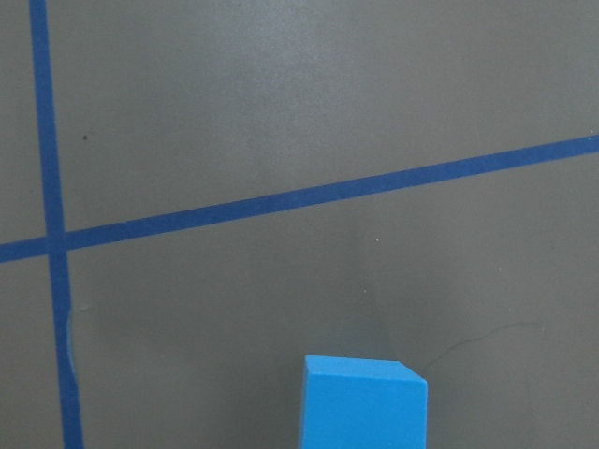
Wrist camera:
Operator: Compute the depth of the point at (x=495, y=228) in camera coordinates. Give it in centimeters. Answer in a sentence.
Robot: The picture puts the point at (x=495, y=228) at a depth of 24 cm.
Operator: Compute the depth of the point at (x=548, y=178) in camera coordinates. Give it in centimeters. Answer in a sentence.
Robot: The picture puts the point at (x=548, y=178) at a depth of 24 cm.
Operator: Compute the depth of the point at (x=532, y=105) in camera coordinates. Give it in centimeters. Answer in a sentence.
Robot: The picture puts the point at (x=532, y=105) at a depth of 25 cm.
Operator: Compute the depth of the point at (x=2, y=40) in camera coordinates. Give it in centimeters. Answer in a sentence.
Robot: The picture puts the point at (x=2, y=40) at a depth of 25 cm.
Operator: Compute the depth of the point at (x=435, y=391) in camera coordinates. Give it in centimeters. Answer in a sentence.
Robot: The picture puts the point at (x=435, y=391) at a depth of 23 cm.
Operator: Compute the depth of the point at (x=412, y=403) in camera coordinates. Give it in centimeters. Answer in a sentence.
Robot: The picture puts the point at (x=412, y=403) at a depth of 17 cm.
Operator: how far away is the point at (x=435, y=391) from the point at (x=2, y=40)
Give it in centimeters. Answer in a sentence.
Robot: The segment joining the point at (x=2, y=40) and the point at (x=435, y=391) has a length of 31 cm.
